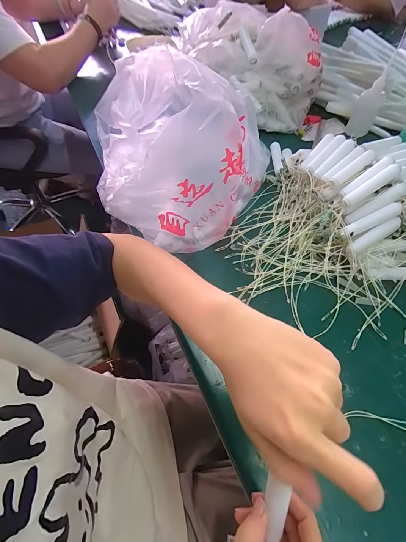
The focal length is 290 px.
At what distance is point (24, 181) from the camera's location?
3.485 ft

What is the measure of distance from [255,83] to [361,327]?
50.9 centimetres

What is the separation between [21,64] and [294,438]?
2.860ft

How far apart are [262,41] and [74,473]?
2.450ft

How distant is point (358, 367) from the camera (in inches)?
13.81

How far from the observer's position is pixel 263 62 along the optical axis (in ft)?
1.926

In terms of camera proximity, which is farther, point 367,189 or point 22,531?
point 367,189

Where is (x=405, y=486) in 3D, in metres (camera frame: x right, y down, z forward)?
(0.207, 0.220, 0.289)

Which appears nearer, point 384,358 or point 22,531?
point 22,531

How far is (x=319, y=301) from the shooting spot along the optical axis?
0.399 m

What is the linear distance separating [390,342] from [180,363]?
0.547 metres

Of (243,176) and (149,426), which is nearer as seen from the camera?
(243,176)

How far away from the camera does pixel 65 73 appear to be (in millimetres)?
693

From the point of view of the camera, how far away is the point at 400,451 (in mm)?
305

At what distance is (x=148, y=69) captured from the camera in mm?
353

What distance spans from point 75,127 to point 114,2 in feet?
1.403

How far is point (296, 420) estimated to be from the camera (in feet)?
0.544

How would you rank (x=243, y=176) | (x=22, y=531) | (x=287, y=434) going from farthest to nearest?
(x=243, y=176) > (x=22, y=531) > (x=287, y=434)

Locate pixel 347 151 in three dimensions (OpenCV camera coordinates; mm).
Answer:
(235, -194, 452)

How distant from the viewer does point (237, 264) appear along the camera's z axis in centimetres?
42.5

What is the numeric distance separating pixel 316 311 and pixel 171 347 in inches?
29.78

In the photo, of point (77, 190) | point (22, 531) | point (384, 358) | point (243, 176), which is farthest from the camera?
point (77, 190)

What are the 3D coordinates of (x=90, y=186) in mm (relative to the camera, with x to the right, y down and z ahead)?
(-618, -468, 1609)
